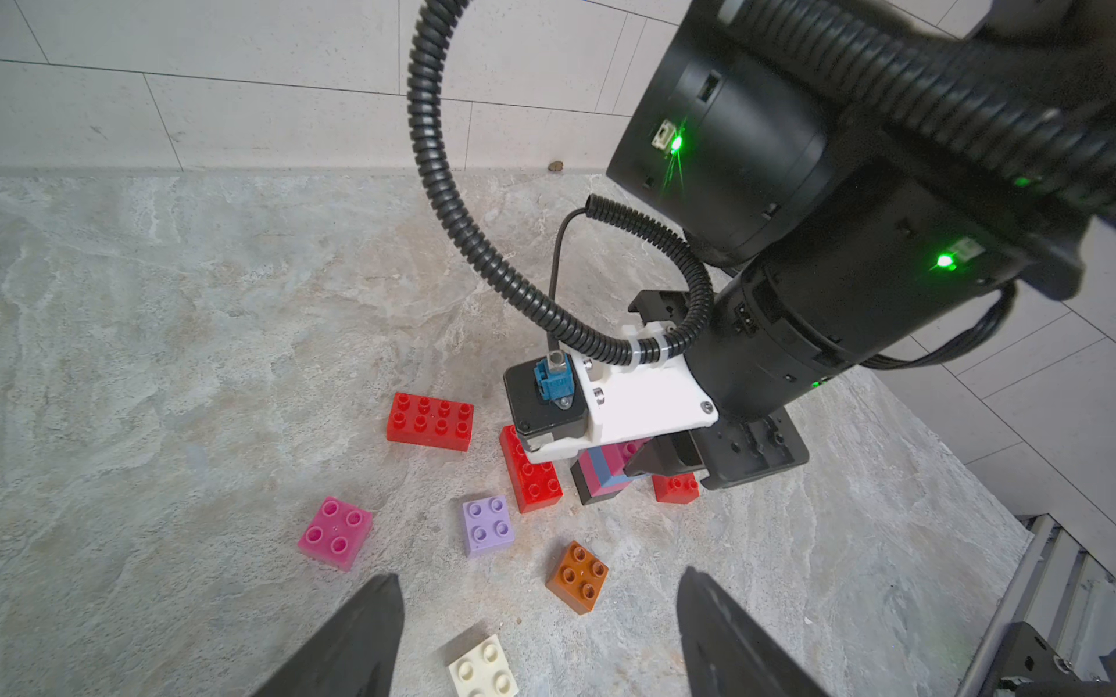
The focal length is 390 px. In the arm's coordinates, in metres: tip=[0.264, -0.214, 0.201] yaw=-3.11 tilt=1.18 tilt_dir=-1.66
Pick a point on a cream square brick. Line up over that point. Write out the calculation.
Cream square brick: at (483, 666)
Where the gripper would land: (456, 657)
Offset right in the picture ≈ 0.015 m
Offset up in the picture ≈ -0.004 m
Picture right, in the arm's axes = (cos(yaw), sin(yaw)) = (cos(-3.11), sin(-3.11)) = (-1.000, -0.032)
Picture up, in the arm's axes = (-sin(yaw), cos(yaw)) = (0.032, -1.000)
Move = offset right × picture right + offset up × picture up = 0.015 × (-1.000, -0.032) + (-0.004) × (0.032, -1.000) = (-0.015, 0.004) m
Goal = tip + move = (0.264, -0.214) + (-0.015, 0.004) = (0.249, -0.210) m
Distance to move = √((-0.015)² + 0.004²) = 0.016 m
Already lined up (within 0.02 m)? 0.016 < 0.02, so yes
